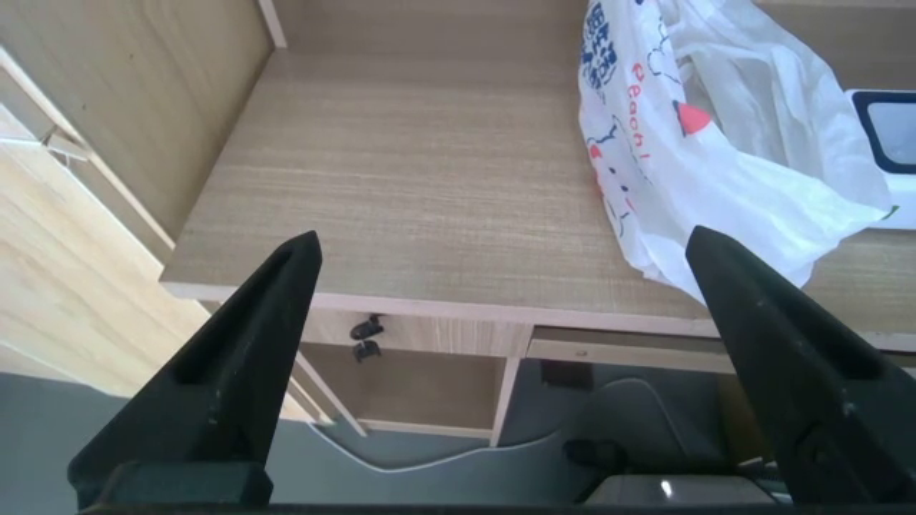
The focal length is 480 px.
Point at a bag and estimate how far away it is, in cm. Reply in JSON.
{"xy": [717, 145], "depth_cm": 27.7}
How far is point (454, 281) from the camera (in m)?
0.362
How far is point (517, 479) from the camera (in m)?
0.898
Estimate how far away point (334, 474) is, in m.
0.913
